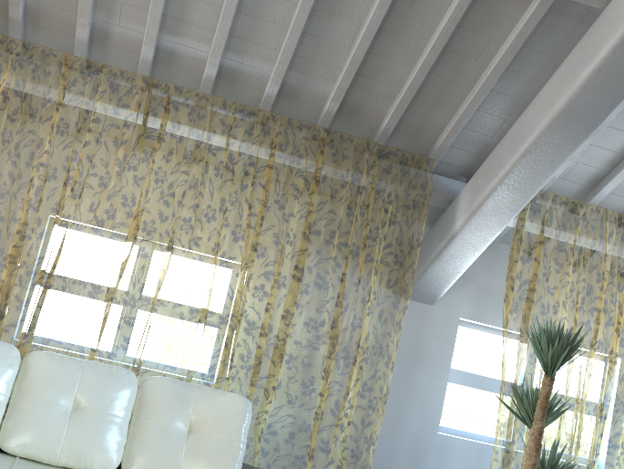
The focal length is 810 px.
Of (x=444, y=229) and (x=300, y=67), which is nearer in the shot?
(x=300, y=67)

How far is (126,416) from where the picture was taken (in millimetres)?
3314

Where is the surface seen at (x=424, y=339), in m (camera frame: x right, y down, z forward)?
(0.90, 0.84, 6.49)

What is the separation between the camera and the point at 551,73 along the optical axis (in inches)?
202

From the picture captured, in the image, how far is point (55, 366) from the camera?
3286mm

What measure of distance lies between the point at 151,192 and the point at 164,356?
7.49ft

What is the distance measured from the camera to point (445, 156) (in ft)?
19.4

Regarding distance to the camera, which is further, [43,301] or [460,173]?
[43,301]

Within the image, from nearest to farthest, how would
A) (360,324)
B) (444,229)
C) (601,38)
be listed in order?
(601,38), (444,229), (360,324)

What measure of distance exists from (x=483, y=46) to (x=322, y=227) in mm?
6619

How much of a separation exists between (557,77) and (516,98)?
26.4 inches

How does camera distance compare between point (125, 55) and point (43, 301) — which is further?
point (43, 301)

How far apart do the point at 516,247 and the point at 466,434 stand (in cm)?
1054

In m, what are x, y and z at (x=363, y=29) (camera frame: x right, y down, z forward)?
(0.32, -1.25, 4.92)

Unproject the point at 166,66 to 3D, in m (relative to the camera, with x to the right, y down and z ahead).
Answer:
(-0.98, -1.14, 5.42)

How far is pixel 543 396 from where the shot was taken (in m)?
4.60

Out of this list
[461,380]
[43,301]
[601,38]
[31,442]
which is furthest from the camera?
[43,301]

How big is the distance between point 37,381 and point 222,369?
1143cm

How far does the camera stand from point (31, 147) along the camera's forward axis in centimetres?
1134

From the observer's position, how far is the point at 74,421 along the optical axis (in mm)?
3197

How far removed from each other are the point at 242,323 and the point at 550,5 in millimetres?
6892

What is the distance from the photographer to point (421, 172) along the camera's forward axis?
38.1ft

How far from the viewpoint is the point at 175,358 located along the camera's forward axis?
35.3 ft
